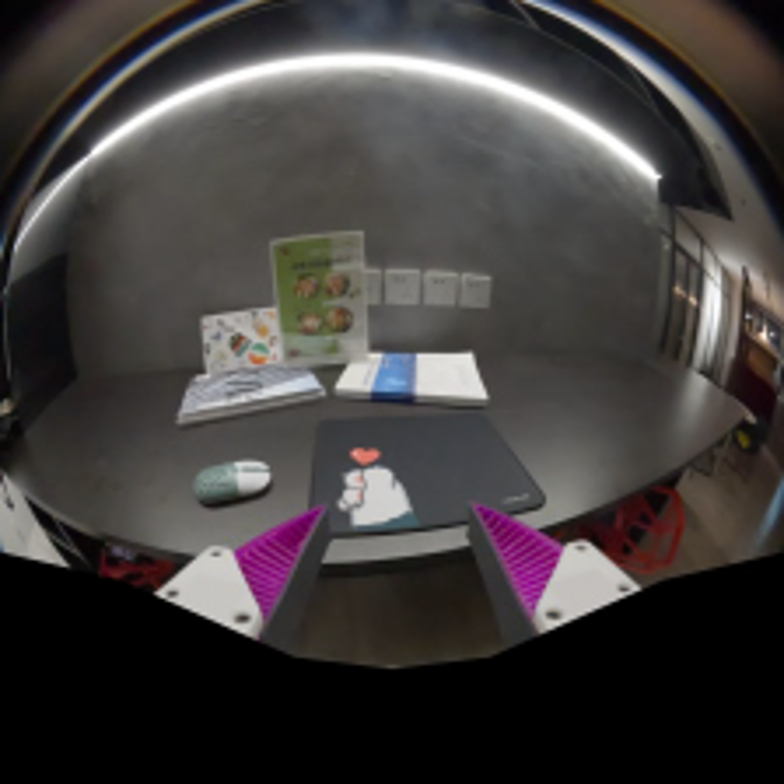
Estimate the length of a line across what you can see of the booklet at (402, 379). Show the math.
Real span ≈ 29.5 cm
Edges: (341, 379), (481, 379)
Span in the image = 481 − 341 = 140 px
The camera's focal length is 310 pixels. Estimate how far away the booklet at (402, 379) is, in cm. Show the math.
Depth = focal length × real span / span in the image = 310 × 29.5 / 140 = 65.3 cm
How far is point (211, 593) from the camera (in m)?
0.065
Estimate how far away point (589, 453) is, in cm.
43.7
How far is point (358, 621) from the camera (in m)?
1.007
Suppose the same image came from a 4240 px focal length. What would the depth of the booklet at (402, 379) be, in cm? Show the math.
Depth = focal length × real span / span in the image = 4240 × 29.5 / 140 = 893.4 cm
